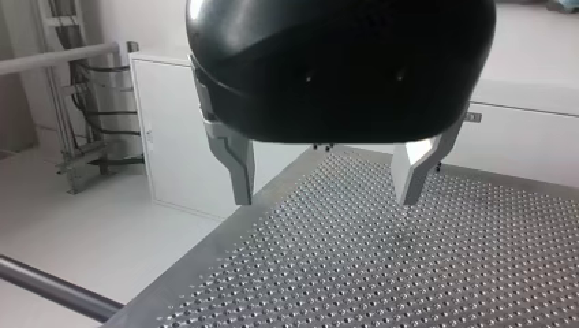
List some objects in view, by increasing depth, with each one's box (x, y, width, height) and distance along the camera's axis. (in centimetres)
- gray metal pipe: [0, 254, 123, 69], 53.4 cm
- gray metal pipe: [0, 42, 120, 33], 194.4 cm
- white cabinet: [131, 52, 175, 167], 194.5 cm

